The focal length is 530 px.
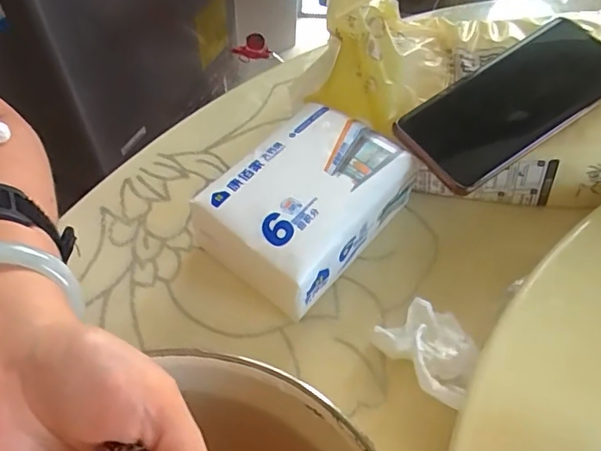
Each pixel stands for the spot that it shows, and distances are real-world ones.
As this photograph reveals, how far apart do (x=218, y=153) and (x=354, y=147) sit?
0.400 ft

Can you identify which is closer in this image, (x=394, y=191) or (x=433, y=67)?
(x=394, y=191)

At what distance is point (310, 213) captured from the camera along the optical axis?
0.32 m

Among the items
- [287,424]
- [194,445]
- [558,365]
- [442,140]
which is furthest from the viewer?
[442,140]

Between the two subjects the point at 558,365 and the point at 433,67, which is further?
the point at 433,67

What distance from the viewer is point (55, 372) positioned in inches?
7.73

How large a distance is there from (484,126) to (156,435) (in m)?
0.28

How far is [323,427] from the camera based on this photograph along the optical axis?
0.777ft

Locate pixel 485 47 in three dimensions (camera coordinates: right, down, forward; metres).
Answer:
(0.141, -0.135, 0.393)

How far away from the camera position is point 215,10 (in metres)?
1.11

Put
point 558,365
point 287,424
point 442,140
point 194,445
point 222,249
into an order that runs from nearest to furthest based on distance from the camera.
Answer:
point 194,445, point 287,424, point 558,365, point 222,249, point 442,140

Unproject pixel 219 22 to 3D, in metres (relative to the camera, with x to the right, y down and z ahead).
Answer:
(-0.175, -0.439, 1.120)

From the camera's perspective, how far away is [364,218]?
337 mm

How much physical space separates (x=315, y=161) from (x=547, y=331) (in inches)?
6.77

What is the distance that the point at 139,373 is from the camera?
8.25 inches

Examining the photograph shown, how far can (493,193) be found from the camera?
386 millimetres

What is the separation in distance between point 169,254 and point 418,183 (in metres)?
0.18

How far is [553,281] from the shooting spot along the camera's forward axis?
324 mm

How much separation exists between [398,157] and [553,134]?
0.10m

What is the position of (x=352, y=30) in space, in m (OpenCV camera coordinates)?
(0.038, -0.142, 0.378)

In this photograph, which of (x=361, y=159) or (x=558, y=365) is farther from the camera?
(x=361, y=159)

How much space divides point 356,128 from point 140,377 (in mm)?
224

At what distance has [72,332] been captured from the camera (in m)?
0.21
